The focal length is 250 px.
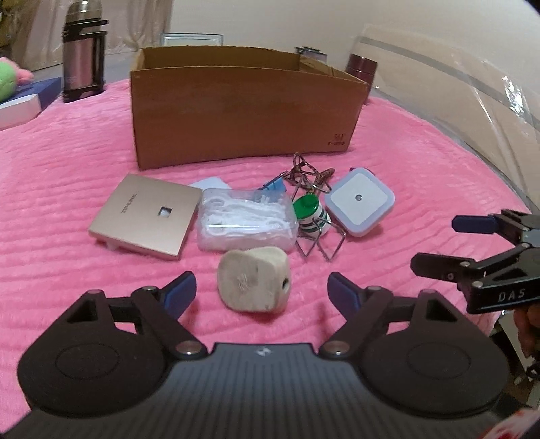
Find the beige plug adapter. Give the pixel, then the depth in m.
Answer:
(253, 278), 0.161 m

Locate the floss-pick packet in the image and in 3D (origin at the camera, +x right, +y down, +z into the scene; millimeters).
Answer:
(244, 220), at (-15, 5, 216)

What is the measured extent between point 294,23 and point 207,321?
1.61 m

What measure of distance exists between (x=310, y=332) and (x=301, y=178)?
20.0 cm

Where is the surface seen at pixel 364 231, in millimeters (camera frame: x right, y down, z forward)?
(102, 17, 239)

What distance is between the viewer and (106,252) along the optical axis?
0.18m

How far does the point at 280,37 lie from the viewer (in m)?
1.23

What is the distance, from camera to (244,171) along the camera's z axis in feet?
1.03

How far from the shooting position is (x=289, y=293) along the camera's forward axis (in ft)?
0.61

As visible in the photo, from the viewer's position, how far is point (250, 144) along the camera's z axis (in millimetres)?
325

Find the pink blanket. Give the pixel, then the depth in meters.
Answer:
(68, 176), 0.250 meters

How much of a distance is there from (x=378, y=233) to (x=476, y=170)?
0.67m

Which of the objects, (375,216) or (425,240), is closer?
(375,216)

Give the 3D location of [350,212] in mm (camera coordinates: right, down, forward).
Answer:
(91, -2, 249)

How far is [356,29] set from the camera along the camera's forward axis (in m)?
1.31

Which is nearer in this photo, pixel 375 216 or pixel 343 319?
pixel 343 319

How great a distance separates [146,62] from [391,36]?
5.133 feet

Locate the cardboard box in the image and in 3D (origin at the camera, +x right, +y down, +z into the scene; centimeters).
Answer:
(243, 108), at (-2.3, -12.7, 28.3)

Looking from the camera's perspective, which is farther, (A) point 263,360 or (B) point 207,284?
(B) point 207,284

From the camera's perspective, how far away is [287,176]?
0.32 meters

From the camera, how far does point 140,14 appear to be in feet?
4.16
